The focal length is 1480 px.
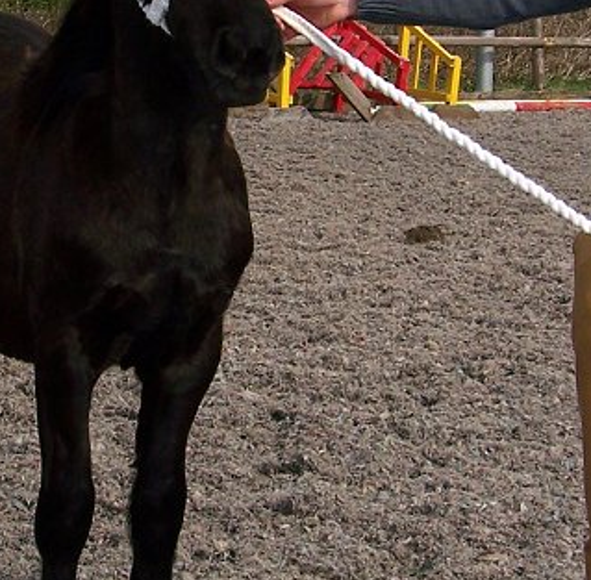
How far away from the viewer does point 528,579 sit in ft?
13.3

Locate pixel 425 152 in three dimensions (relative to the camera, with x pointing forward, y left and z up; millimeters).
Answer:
(11596, -1019, 1078)

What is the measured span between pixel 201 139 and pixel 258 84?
0.44 meters

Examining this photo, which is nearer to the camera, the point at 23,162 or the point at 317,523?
the point at 23,162

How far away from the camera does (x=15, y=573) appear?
4.28m

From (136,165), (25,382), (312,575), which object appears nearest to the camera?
(136,165)

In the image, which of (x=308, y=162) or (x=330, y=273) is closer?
(x=330, y=273)

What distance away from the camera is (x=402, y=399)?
18.5 ft

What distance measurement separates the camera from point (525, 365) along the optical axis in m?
6.04

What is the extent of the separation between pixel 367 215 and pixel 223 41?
20.5ft

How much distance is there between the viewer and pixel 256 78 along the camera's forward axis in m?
2.83

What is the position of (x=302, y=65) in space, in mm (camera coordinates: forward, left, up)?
(14487, -75, 2191)

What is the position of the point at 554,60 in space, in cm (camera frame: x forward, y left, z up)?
(2045, -362, 321)

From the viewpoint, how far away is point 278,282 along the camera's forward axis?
743 centimetres

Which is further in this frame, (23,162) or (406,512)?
(406,512)

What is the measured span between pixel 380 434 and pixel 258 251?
3.03 metres

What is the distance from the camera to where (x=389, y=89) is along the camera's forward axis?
2.75m

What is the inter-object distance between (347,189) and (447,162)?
152cm

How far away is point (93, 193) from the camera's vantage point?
10.7ft

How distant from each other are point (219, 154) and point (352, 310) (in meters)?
3.60

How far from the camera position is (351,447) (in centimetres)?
515

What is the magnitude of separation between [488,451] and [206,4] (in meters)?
2.59

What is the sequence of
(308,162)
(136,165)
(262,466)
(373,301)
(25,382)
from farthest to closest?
(308,162) > (373,301) > (25,382) > (262,466) > (136,165)
